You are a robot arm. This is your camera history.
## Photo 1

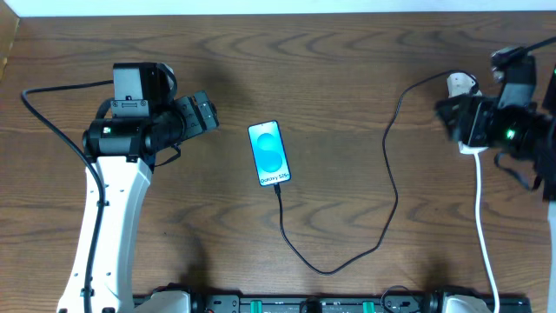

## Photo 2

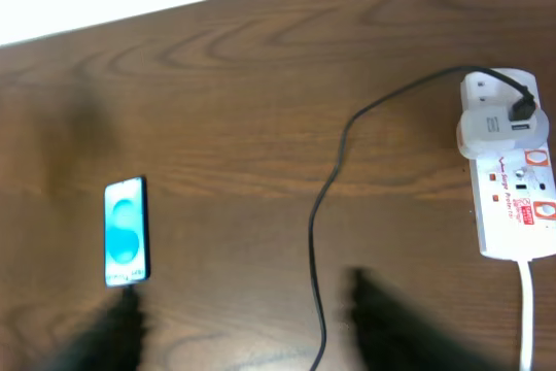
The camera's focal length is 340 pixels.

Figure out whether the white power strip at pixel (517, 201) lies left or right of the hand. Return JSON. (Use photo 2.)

{"result": "right"}

